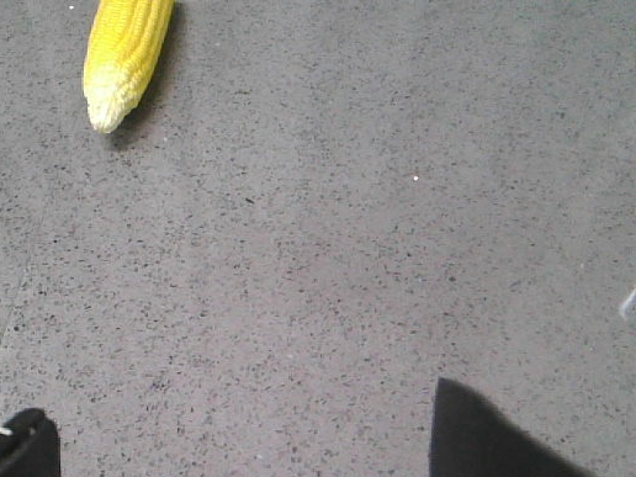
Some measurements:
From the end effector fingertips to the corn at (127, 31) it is 366 millimeters.
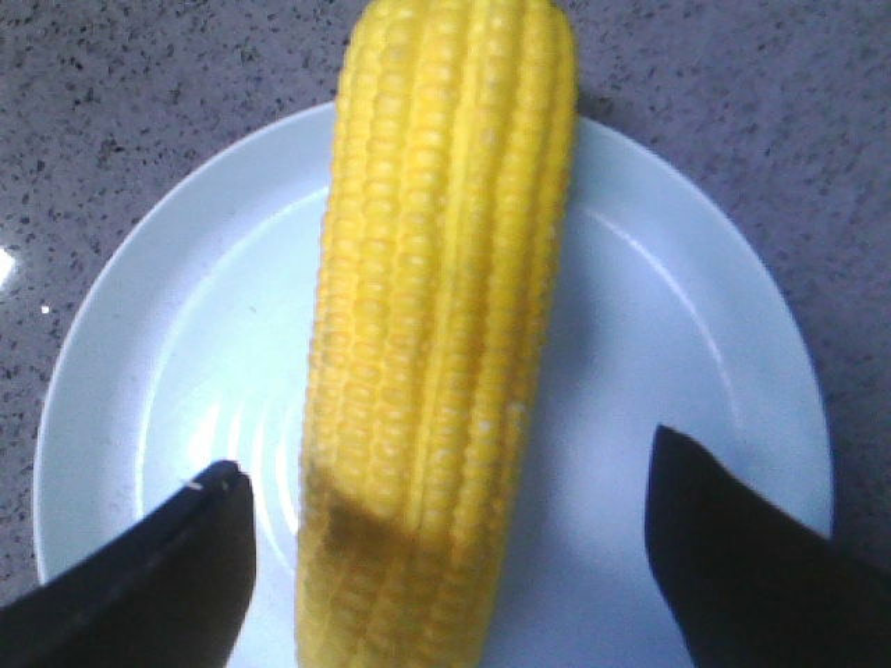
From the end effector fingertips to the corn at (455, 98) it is 74 millimeters.
